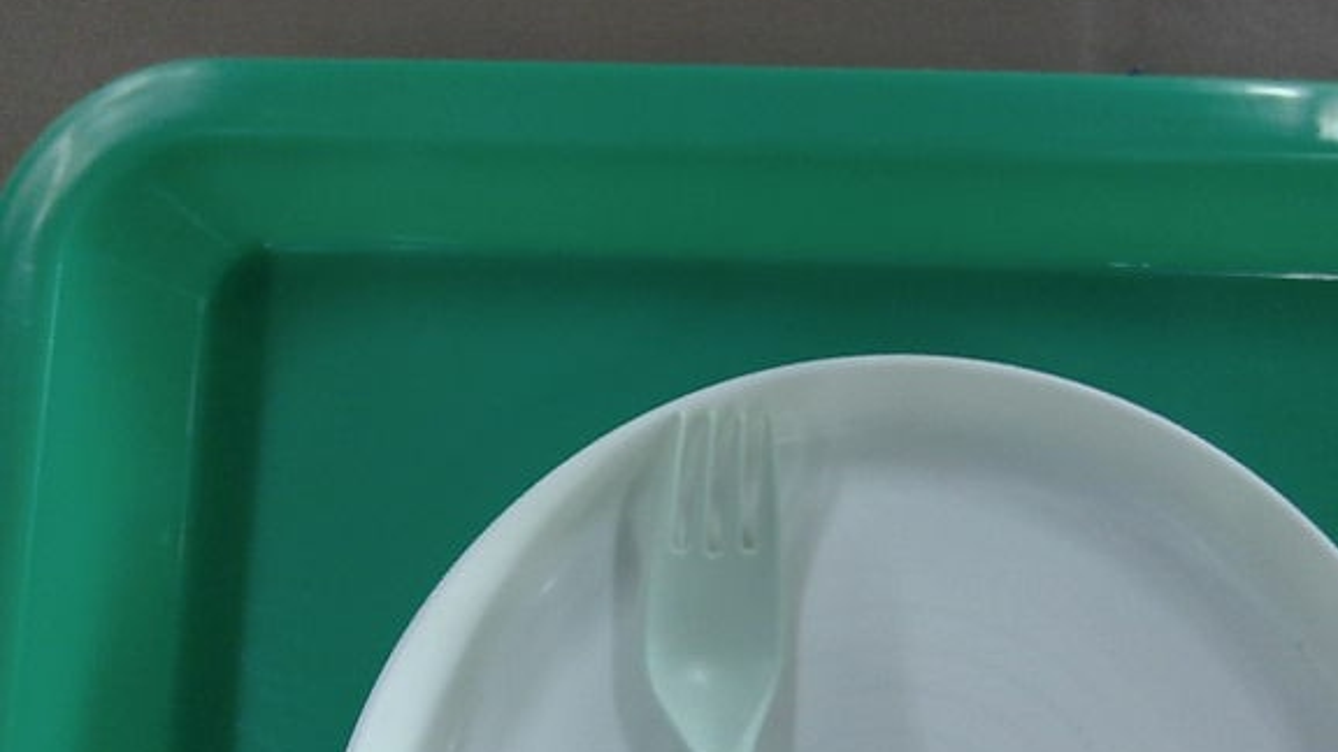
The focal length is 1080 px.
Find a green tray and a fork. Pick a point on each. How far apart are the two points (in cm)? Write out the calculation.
Green tray: pixel (321, 302), depth ≈ 20.1 cm
Fork: pixel (714, 613), depth ≈ 18.4 cm
Offset in the image plane ≈ 9.2 cm
Depth offset = 20.1 − 18.4 = 1.7 cm
Total distance = √(offset in the image plane² + depth offset²) = √(9.2² + 1.7²) = 9.4 cm
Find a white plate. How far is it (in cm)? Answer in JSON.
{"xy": [1102, 729], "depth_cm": 18.5}
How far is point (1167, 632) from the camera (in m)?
0.186
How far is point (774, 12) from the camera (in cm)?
21.0
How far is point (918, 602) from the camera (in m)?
0.188
